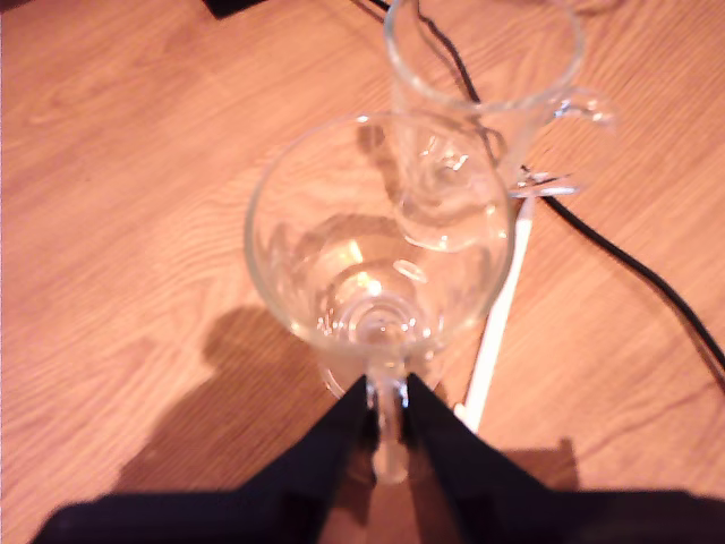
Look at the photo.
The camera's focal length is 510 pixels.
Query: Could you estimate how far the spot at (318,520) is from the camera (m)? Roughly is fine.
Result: 0.07 meters
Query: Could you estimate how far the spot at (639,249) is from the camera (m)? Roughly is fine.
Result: 0.26 meters
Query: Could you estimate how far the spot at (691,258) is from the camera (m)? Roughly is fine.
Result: 0.25 meters
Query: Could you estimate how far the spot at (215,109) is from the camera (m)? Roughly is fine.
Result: 0.29 meters
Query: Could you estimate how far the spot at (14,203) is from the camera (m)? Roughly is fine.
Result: 0.27 meters
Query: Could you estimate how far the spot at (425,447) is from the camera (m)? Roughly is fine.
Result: 0.09 meters
